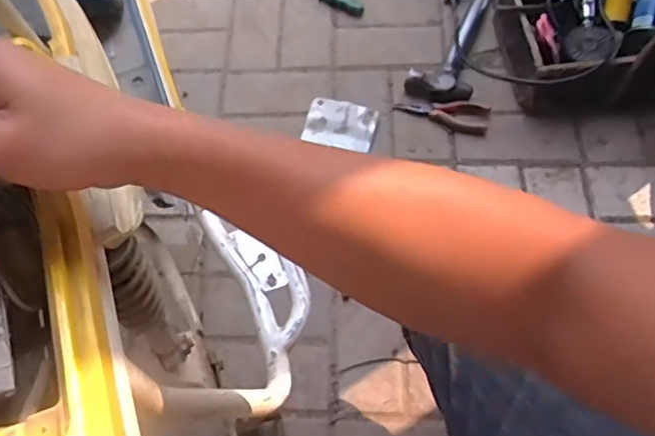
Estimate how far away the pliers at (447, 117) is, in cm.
96.8
